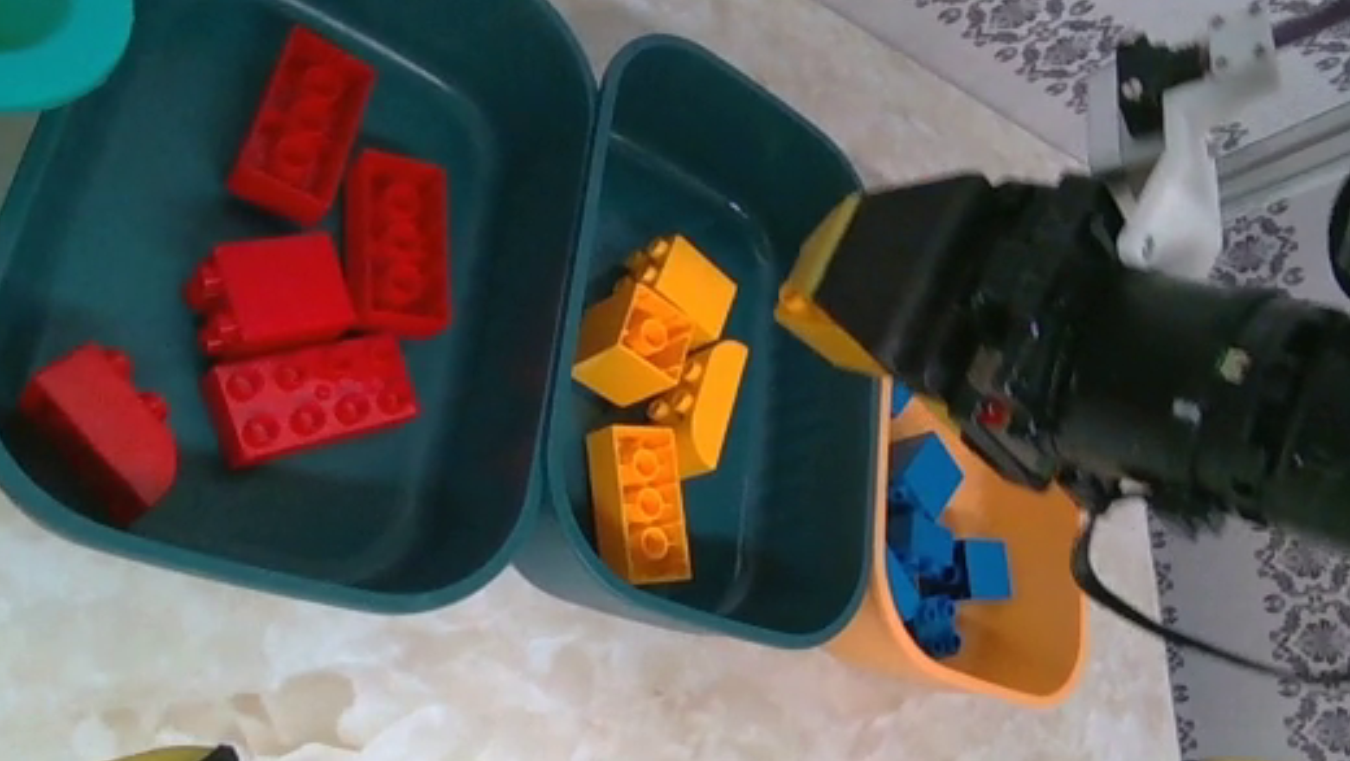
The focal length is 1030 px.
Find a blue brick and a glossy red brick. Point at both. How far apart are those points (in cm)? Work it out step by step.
Blue brick: at (928, 476), depth ~ 52.1 cm
Glossy red brick: at (292, 162), depth ~ 35.9 cm
Difference in the image plane ~ 28.6 cm
Depth difference = 52.1 - 35.9 = 16.2 cm
Distance = sqrt(difference in the image plane**2 + depth difference**2) = sqrt(28.6**2 + 16.2**2) = 32.9 cm
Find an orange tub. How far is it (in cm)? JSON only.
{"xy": [1024, 642], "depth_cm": 53.3}
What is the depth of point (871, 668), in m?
0.501
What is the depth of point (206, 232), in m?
0.349
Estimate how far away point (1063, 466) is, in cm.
28.9
